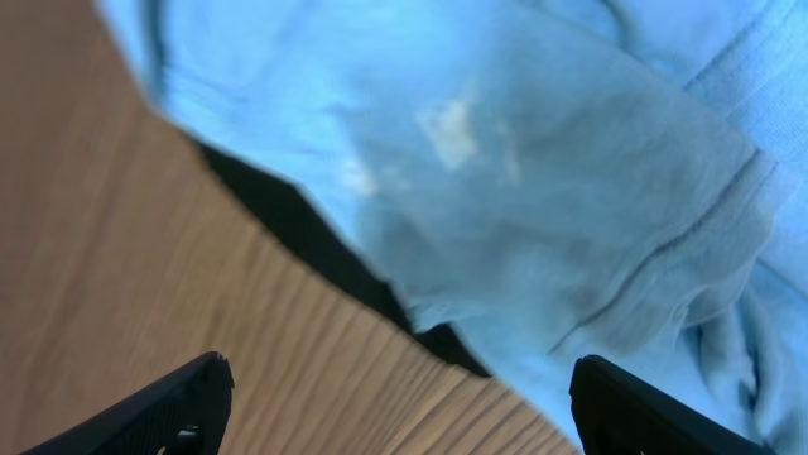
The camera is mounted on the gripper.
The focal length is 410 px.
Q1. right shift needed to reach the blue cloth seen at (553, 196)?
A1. Yep.

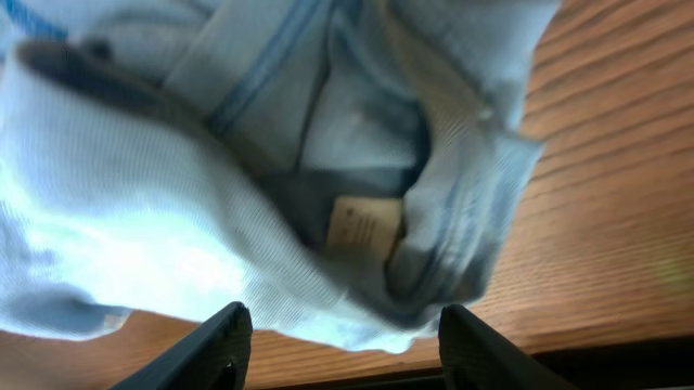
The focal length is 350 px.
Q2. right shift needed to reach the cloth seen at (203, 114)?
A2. Nope.

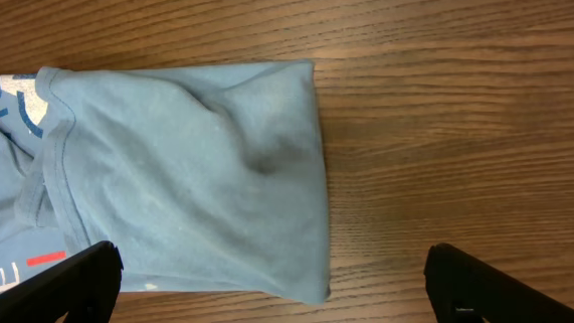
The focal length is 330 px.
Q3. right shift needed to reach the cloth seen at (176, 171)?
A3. Nope.

